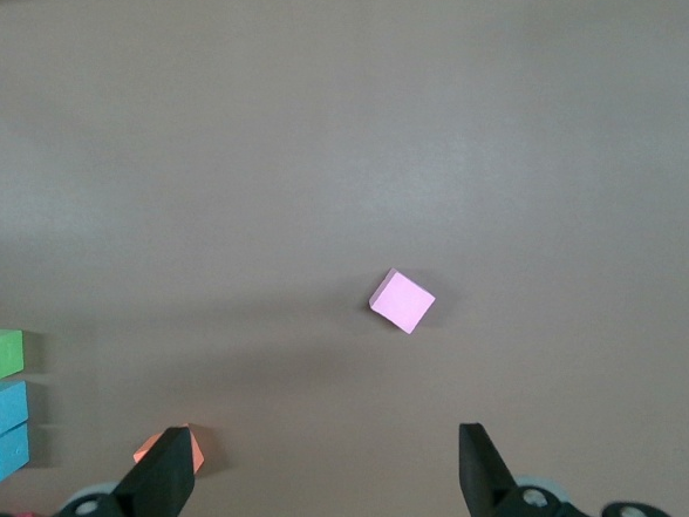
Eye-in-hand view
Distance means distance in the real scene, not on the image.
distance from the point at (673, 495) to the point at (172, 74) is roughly 95.4cm
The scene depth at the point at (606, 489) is 66.0cm.
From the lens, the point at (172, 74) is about 63.6cm away.
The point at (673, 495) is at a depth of 65.7cm.
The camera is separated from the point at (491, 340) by 64.9cm.
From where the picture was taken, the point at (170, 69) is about 63.6cm away.
